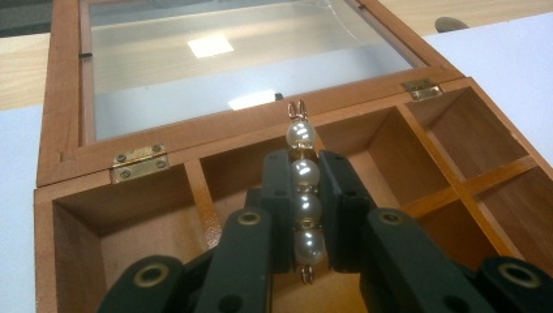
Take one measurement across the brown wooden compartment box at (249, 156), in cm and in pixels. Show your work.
Real size ≈ 27.1 cm
Opposite edges: (39, 156), (540, 156)
Apparent size = 540 − 39 = 501 px
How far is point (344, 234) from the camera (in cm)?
7.6
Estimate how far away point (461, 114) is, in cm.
20.0
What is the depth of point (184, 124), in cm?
14.9
